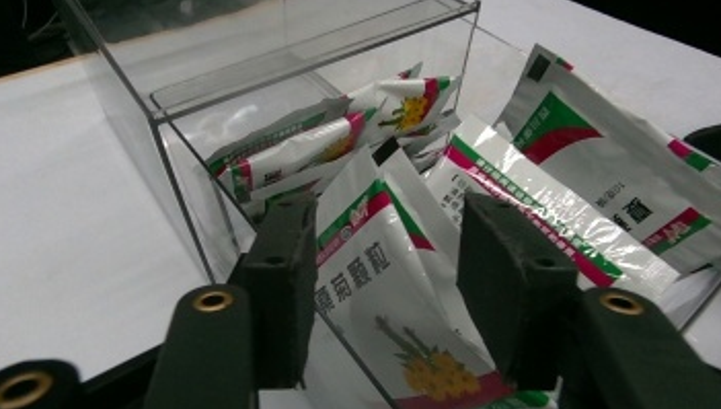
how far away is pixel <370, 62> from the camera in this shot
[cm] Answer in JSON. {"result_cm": 18.8}
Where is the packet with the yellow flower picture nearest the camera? It is between the two black gripper fingers.
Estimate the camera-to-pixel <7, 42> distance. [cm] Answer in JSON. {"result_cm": 126.7}
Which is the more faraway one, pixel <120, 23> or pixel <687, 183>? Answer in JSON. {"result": "pixel <120, 23>"}
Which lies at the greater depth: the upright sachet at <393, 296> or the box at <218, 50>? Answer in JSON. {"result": "box"}
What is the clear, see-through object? A clear plastic box
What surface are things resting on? They are resting on a white tabletop.
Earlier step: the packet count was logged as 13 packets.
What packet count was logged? 13 packets
